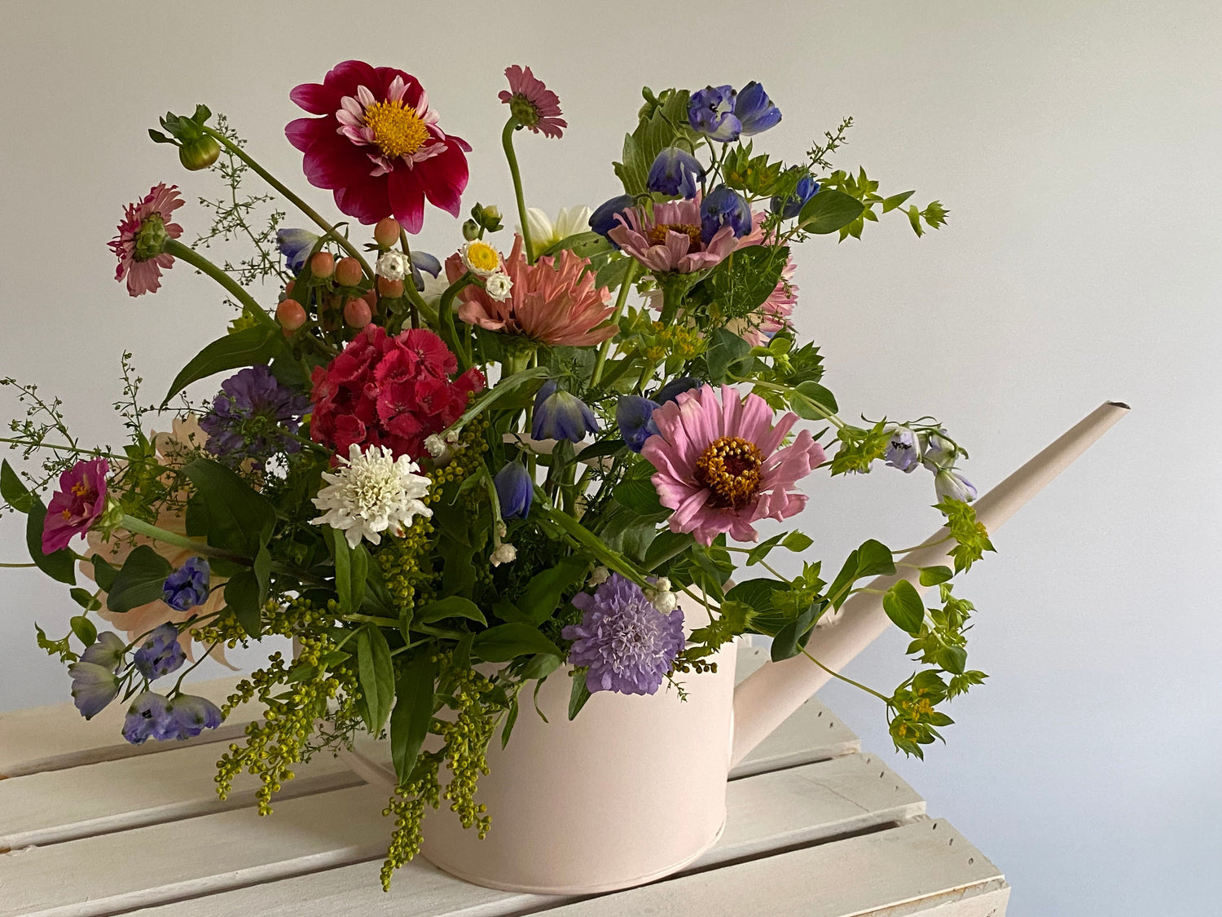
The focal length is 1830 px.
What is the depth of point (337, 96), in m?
0.745
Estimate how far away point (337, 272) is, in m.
0.730
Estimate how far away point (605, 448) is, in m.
0.748
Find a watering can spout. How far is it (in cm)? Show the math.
Pixel: (868, 606)
Opposite edges: (732, 757), (1117, 401)
Apparent size = √((1117 − 732)² + (757 − 401)²) = 524 px
Real size ≈ 24.9 cm
Depth = focal length × real size / apparent size = 1830 × 24.9 / 524 = 87.0 cm
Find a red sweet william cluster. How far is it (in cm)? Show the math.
Pixel: (390, 391)
Opposite edges: (314, 411), (478, 371)
Apparent size = √((478 − 314)² + (411 − 371)²) = 169 px
Real size ≈ 6.4 cm
Depth = focal length × real size / apparent size = 1830 × 6.4 / 169 = 69.3 cm
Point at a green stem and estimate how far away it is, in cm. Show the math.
Pixel: (291, 197)
Opposite edges: (204, 125), (373, 273)
Apparent size = √((373 − 204)² + (273 − 125)²) = 225 px
Real size ≈ 9.1 cm
Depth = focal length × real size / apparent size = 1830 × 9.1 / 225 = 74.0 cm
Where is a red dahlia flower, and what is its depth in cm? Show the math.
Pixel: (378, 146)
Opposite edges: (302, 85), (456, 209)
Apparent size = √((456 − 302)² + (209 − 85)²) = 198 px
Real size ≈ 8.0 cm
Depth = focal length × real size / apparent size = 1830 × 8.0 / 198 = 73.9 cm
